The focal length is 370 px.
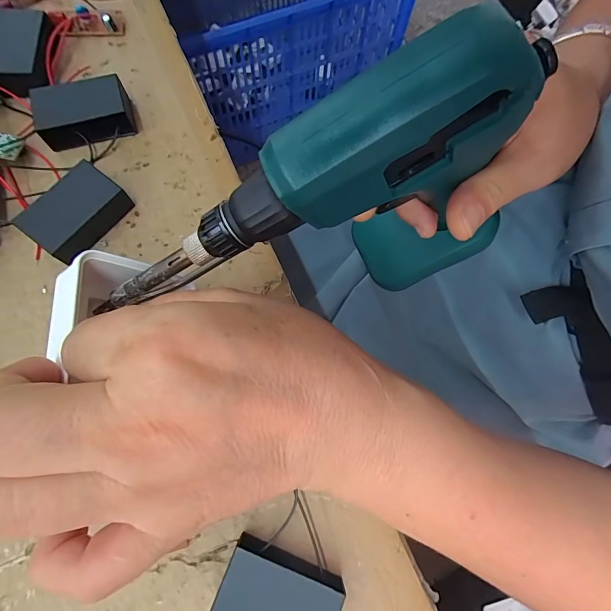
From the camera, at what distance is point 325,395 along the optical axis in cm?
11.7

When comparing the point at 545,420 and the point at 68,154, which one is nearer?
the point at 68,154

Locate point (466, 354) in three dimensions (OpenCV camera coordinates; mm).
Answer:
(149, 45, 335)

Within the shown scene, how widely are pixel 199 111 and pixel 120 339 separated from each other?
0.179 m

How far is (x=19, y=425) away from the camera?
89 millimetres

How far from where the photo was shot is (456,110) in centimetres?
10.9

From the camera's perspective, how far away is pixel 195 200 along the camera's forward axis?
0.210 metres

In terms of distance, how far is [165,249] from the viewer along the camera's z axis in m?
0.203

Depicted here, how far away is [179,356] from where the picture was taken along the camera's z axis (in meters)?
0.097

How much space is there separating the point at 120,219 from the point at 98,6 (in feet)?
0.508

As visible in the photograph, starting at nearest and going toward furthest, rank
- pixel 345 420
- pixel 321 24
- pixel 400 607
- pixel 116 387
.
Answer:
pixel 116 387 → pixel 345 420 → pixel 400 607 → pixel 321 24

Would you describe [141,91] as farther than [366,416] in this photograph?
Yes

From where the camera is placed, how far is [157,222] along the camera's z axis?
20.6 cm

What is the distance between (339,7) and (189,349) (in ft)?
3.156

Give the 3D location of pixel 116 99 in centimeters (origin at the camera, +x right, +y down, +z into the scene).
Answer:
(-10.7, -11.6, 20.8)

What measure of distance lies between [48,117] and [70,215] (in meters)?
0.061

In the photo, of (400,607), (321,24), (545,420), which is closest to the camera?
(400,607)

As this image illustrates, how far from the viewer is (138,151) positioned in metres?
0.218

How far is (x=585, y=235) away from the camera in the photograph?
177 mm

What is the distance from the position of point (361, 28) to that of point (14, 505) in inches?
42.80

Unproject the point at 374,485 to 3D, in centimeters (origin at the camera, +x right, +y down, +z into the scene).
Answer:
(2.4, 6.3, 12.7)

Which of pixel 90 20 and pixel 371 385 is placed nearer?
pixel 371 385

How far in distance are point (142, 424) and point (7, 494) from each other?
0.036m
